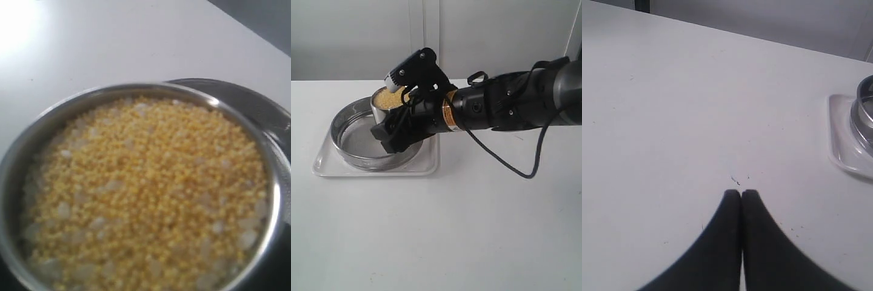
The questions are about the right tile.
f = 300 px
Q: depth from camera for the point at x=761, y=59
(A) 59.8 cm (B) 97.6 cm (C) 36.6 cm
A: A
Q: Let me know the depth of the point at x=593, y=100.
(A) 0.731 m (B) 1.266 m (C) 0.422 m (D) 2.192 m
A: C
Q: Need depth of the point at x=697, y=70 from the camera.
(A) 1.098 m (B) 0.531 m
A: B
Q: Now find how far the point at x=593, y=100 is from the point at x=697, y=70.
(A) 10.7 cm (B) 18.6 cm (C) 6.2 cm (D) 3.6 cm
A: B
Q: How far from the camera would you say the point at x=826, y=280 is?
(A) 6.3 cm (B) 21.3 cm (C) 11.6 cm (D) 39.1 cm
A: A
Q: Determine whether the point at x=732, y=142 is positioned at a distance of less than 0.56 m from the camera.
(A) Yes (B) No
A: A
